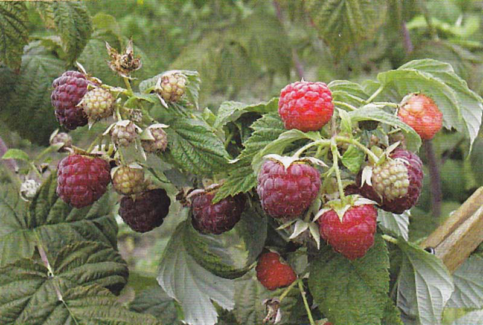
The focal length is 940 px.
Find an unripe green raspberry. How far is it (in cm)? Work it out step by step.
Location: (390, 179)
Edge pixels: (389, 160), (392, 199)
Apparent size = sqrt((392 - 389)^2 + (199 - 160)^2) = 39 px
True size: about 1.4 cm
Distance = focal length * true size / apparent size = 940 * 1.4 / 39 = 33.7 cm
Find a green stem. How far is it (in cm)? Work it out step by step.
Location: (337, 168)
Edge pixels: (332, 138), (342, 199)
Apparent size = sqrt((342 - 332)^2 + (199 - 138)^2) = 62 px
True size: about 2.2 cm
Distance = focal length * true size / apparent size = 940 * 2.2 / 62 = 33.4 cm
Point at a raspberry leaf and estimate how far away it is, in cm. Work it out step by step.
Location: (246, 158)
Edge pixels: (217, 201), (277, 112)
Apparent size = sqrt((277 - 217)^2 + (201 - 112)^2) = 107 px
True size: about 4.0 cm
Distance = focal length * true size / apparent size = 940 * 4.0 / 107 = 35.1 cm
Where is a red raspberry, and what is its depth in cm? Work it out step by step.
Location: (395, 182)
Edge pixels: (375, 201), (419, 158)
Apparent size = sqrt((419 - 375)^2 + (201 - 158)^2) = 62 px
True size: about 2.1 cm
Distance = focal length * true size / apparent size = 940 * 2.1 / 62 = 31.8 cm
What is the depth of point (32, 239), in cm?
43.7
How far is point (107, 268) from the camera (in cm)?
41.9
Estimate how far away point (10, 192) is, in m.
0.458
